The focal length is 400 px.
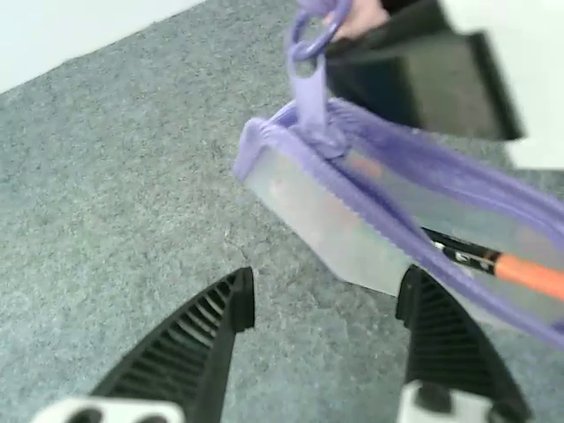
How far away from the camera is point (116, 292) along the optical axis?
1.059 feet

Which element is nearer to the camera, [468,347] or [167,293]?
[468,347]

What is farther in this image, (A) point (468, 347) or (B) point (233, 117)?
(B) point (233, 117)

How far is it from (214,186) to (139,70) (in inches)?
5.37

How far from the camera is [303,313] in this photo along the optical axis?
295 mm

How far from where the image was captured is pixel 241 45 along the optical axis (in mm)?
372

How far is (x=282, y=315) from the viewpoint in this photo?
0.29 metres

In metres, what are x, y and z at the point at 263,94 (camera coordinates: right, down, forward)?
(-0.010, -0.100, 0.357)

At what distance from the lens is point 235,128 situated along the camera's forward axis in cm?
35.1

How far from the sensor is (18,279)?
1.098 feet

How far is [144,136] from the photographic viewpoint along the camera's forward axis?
35.5 centimetres

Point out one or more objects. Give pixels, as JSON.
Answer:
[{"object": "pouch", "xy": [352, 206]}]

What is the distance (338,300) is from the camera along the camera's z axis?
296mm

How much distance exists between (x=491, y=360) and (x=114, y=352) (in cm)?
28.9

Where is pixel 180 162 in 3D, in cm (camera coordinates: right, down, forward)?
(-8.2, -3.8, 34.5)

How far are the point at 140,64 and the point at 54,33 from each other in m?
0.10

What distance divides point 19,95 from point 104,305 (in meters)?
0.22
